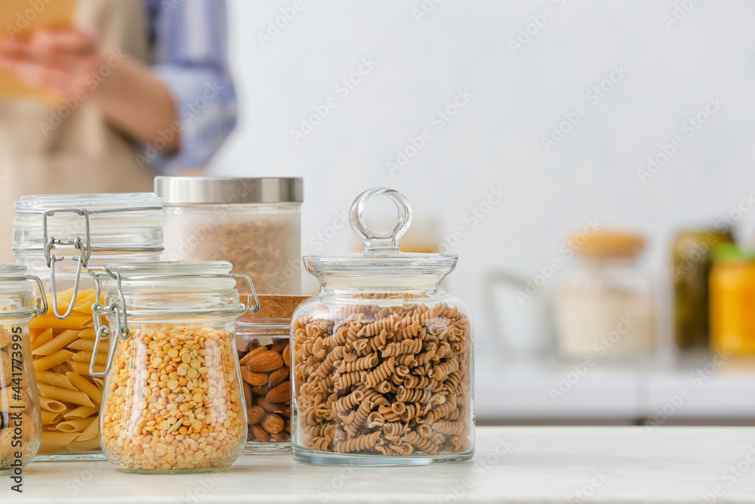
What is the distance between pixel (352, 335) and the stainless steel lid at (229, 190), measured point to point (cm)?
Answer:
17.2 cm
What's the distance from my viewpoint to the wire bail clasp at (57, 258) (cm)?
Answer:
80.4 cm
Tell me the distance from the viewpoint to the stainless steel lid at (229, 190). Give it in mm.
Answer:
877 mm
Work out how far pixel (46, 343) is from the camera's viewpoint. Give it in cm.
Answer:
79.0 cm
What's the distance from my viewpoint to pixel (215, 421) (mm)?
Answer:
745 mm
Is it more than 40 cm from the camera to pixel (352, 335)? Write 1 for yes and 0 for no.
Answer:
1
